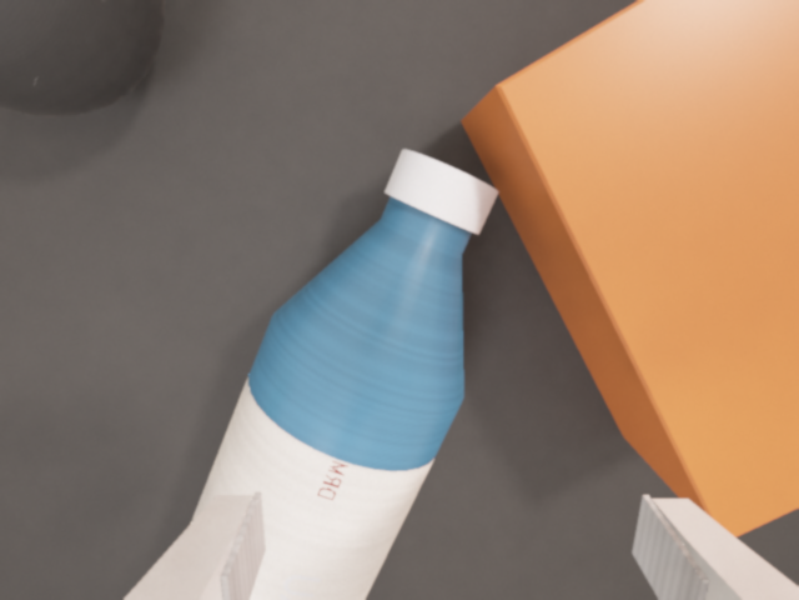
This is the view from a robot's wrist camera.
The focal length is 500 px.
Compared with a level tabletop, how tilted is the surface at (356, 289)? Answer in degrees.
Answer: 41°
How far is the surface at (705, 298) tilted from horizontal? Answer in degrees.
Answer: 0°
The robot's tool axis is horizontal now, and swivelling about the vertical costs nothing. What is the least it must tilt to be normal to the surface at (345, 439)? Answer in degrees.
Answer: 88°
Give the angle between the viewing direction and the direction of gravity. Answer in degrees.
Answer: 13°
